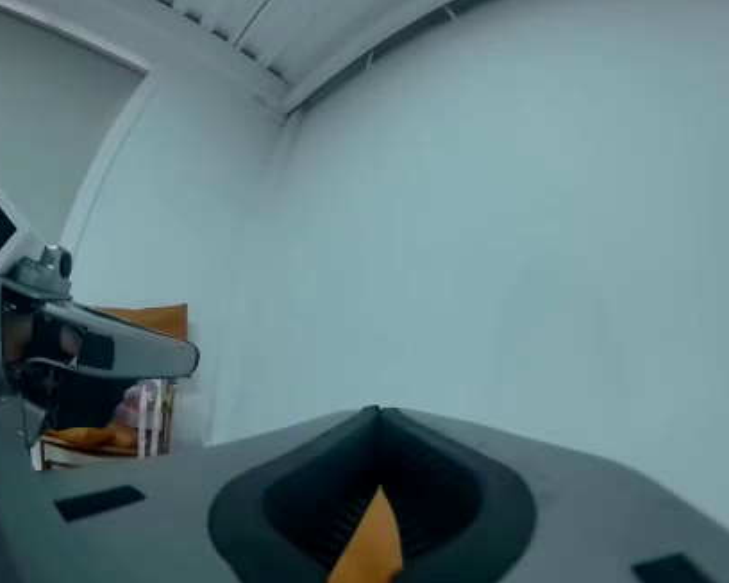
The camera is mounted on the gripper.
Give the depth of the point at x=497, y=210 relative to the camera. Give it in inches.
26.4
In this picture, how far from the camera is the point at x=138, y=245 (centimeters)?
127.1
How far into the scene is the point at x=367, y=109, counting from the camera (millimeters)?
1277
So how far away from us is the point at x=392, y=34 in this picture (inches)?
46.4
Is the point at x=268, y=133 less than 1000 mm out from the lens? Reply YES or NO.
NO
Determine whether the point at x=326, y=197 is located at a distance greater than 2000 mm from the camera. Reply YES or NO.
NO
